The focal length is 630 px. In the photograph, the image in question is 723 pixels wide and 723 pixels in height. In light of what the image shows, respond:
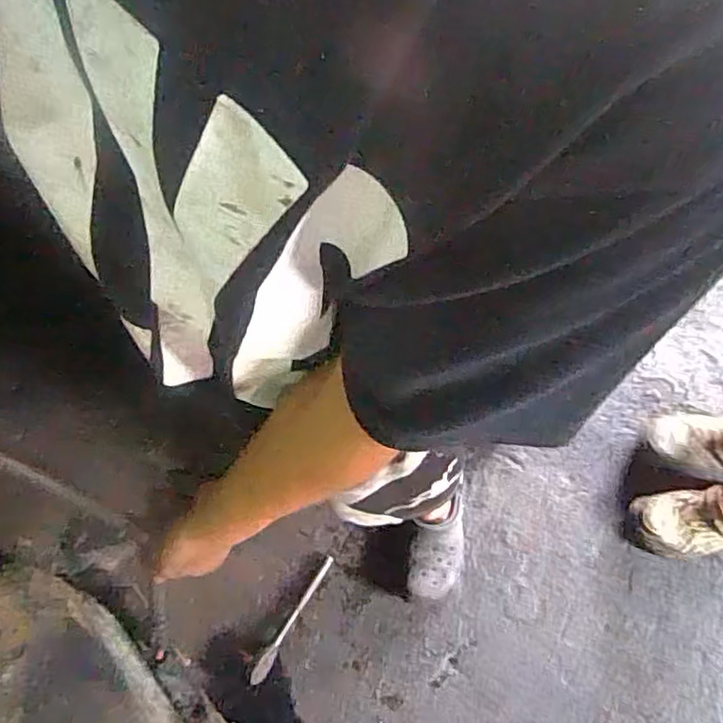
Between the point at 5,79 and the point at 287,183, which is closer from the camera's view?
the point at 287,183

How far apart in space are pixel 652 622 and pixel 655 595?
0.048 m

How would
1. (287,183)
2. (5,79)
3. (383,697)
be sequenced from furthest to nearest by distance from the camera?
(383,697)
(5,79)
(287,183)

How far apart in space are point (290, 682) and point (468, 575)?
14.57 inches

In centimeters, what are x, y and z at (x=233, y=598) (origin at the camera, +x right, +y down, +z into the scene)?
(-23.4, 43.4, 116.4)

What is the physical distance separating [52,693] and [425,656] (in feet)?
2.663

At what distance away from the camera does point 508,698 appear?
110.4 cm

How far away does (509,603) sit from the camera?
3.810ft

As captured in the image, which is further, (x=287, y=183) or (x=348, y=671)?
(x=348, y=671)

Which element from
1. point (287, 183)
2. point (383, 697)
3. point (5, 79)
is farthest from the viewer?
point (383, 697)

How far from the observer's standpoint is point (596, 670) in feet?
3.686

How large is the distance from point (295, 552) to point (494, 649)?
400 mm

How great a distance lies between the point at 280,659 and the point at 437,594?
30.5 centimetres

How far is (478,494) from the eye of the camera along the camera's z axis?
1.226m

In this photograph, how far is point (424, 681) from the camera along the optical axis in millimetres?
1110

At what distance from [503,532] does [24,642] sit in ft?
3.027

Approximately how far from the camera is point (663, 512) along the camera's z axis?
3.862 feet

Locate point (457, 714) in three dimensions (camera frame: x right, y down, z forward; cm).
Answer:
(16.4, 60.6, 109.1)

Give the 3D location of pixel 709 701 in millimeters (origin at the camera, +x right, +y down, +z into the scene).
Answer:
(603, 589, 1100)

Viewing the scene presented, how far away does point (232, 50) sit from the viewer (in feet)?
0.549

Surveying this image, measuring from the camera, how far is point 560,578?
3.866 feet

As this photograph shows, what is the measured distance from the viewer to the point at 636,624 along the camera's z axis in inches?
45.22

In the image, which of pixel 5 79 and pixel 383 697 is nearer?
pixel 5 79
